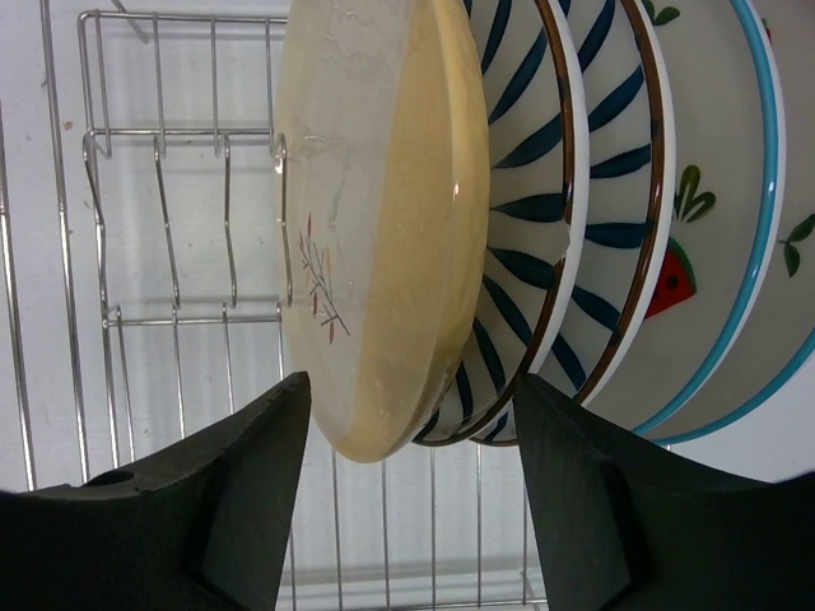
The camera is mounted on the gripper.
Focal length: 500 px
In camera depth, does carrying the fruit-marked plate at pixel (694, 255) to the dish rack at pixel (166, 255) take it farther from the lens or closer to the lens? farther
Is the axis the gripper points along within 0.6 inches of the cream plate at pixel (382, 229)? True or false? false
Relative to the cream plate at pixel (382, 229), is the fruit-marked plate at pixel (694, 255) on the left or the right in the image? right
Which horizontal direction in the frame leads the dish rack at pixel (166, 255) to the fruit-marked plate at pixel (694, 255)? right
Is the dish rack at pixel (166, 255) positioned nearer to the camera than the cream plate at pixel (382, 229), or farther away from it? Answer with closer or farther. farther
